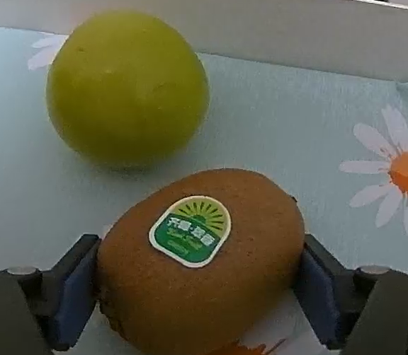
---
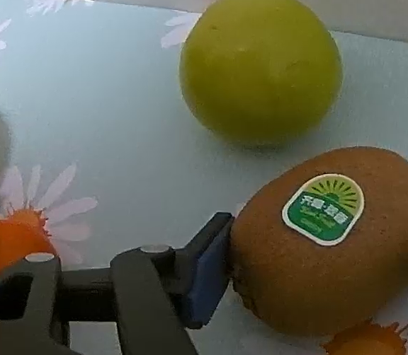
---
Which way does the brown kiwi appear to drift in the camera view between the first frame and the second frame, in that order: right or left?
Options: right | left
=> right
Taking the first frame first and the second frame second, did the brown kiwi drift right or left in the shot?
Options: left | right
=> right
